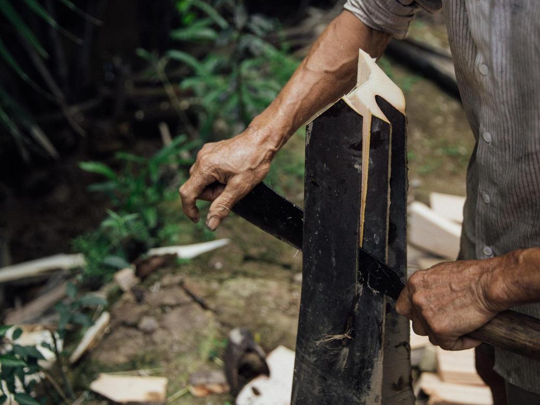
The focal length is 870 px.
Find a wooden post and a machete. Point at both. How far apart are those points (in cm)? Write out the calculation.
Wooden post: pixel (332, 238), depth ≈ 107.7 cm
Machete: pixel (391, 285), depth ≈ 109.5 cm
Gap across the image ≈ 9.6 cm
Depth gap = 109.5 - 107.7 = 1.8 cm
Total distance = sqrt(gap across the image^2 + depth gap^2) = sqrt(9.6^2 + 1.8^2) = 9.8 cm
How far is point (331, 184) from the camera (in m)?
1.061
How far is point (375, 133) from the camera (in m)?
1.055
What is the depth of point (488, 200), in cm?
114.9
